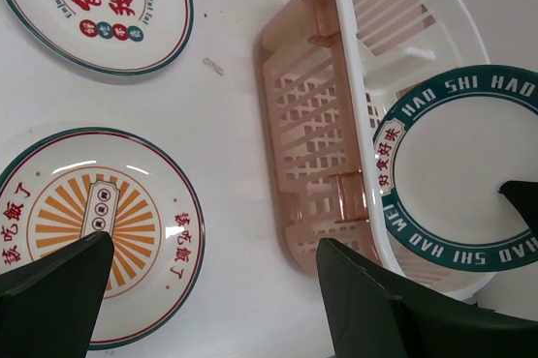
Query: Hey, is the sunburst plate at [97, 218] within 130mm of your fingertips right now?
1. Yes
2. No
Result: 2
